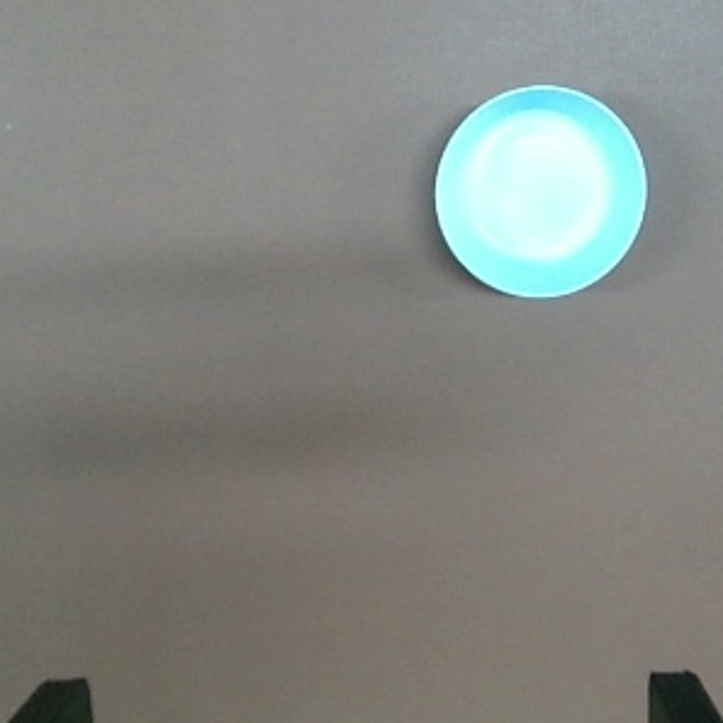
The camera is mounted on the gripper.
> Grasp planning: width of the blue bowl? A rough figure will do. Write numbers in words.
one hundred twenty-four millimetres
